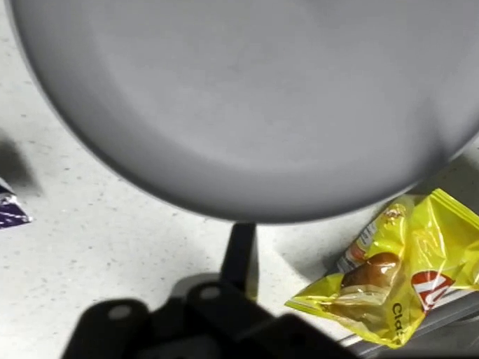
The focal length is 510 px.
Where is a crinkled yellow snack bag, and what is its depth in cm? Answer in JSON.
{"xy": [430, 249], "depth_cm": 32.0}
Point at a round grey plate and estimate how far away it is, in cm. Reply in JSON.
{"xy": [274, 69], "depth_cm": 27.7}
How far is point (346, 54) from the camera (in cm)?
27.9
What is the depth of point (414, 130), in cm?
31.6
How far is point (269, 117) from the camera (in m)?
0.295
